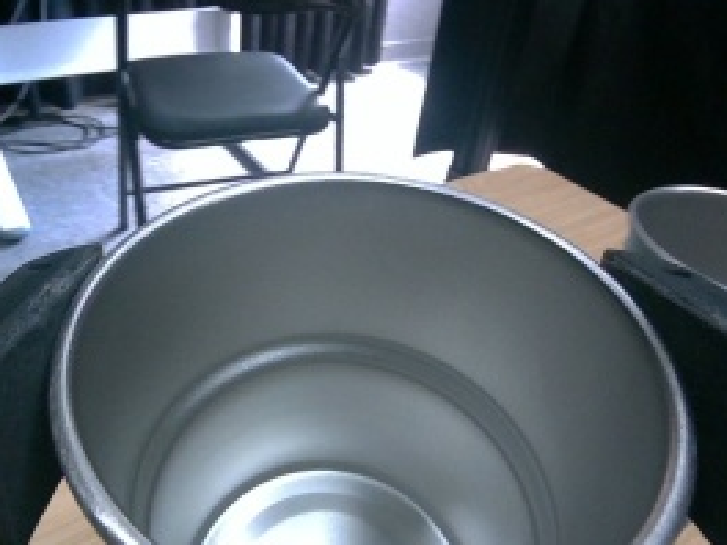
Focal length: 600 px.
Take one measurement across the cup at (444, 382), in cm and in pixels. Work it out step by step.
Actual span ~ 7.4 cm
Edges: (50, 382), (676, 382)
Span in pixels = 676 - 50 = 626 px
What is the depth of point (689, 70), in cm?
122.0
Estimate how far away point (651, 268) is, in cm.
8.5
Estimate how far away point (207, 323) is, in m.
0.10
